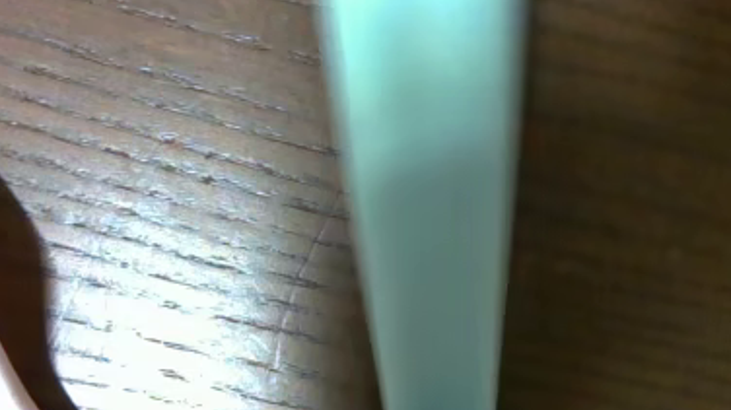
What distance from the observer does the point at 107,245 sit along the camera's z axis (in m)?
0.09

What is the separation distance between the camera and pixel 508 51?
0.08 meters

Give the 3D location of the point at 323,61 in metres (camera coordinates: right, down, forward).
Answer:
(-0.005, -0.018, 0.082)

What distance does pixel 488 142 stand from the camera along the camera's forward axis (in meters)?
0.08

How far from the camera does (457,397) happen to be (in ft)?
0.29

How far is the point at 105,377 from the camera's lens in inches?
3.73

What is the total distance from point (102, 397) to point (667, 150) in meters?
0.09

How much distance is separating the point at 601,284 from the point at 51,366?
80 millimetres

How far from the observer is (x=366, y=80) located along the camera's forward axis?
0.265 feet

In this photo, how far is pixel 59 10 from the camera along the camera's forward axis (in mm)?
84

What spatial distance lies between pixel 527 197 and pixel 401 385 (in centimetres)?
3.2

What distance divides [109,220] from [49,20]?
26 mm

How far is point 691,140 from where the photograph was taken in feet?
0.26

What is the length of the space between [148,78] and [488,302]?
53mm

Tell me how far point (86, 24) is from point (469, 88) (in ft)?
0.16

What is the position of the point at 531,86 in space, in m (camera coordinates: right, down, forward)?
(0.021, -0.015, 0.080)

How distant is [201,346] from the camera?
0.303 feet

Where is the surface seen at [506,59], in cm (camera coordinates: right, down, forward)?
(1.8, -1.8, 7.8)
